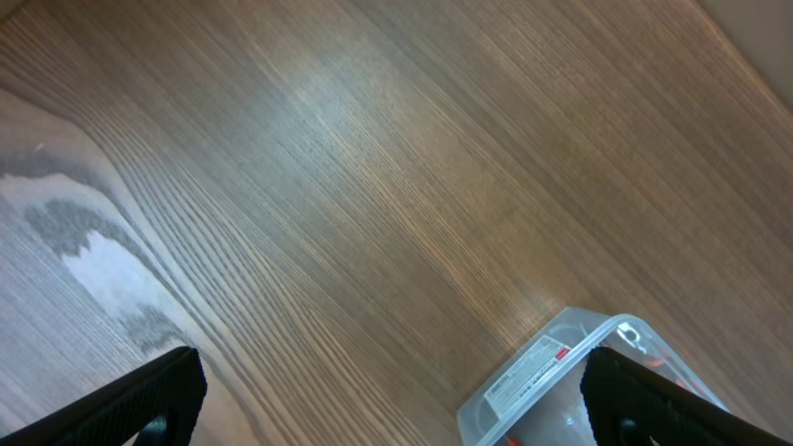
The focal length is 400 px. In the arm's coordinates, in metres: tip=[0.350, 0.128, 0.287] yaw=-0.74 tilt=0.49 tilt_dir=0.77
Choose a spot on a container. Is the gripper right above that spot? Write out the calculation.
Container: pixel (547, 369)
Going straight down, the gripper lands at: (386, 267)
Gap right in the image ~ 0.126 m
Gap up in the image ~ -0.072 m
Image right, in the arm's axes = (cos(yaw), sin(yaw)) = (cos(-0.74), sin(-0.74)) = (0.738, -0.674)
Image up, in the arm's axes = (-sin(yaw), cos(yaw)) = (0.674, 0.738)
Move = gap right * image right + gap up * image up = 0.126 * (0.738, -0.674) + (-0.072) * (0.674, 0.738) = (0.044, -0.138) m
Goal = tip + move = (0.350, 0.128) + (0.044, -0.138) = (0.394, -0.010) m
Distance to move = sqrt(0.044**2 + (-0.138)**2) = 0.145 m
Lined up (within 0.02 m)? 0.145 >= 0.02, so no
